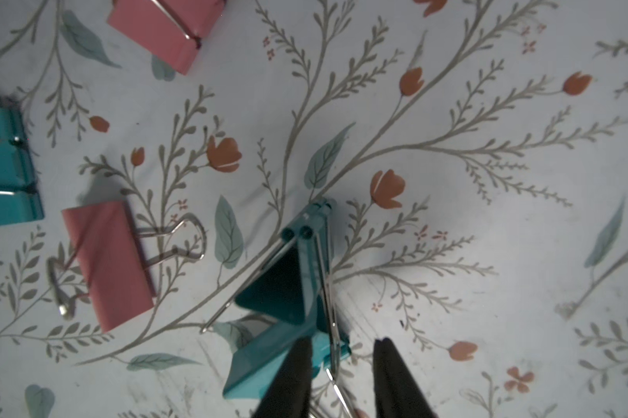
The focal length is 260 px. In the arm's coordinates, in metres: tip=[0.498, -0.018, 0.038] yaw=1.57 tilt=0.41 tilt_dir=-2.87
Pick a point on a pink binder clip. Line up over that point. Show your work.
Pink binder clip: pixel (166, 13)
Where the gripper would land: (353, 318)
Gap right in the picture ~ -0.071 m
Gap up in the picture ~ 0.117 m
Picture right, in the arm's axes = (cos(yaw), sin(yaw)) = (cos(1.57), sin(1.57)) = (0.001, 1.000)
Picture up, in the arm's axes = (-sin(yaw), cos(yaw)) = (-1.000, 0.001)
Move = gap right * picture right + gap up * picture up = -0.071 * (0.001, 1.000) + 0.117 * (-1.000, 0.001) = (-0.117, -0.071) m
Goal = tip + move = (0.498, -0.018) + (-0.117, -0.071) = (0.381, -0.089) m
Length of the move = sqrt((-0.117)**2 + (-0.071)**2) = 0.137 m
Lined up already (within 0.02 m)? 0.137 >= 0.02, so no
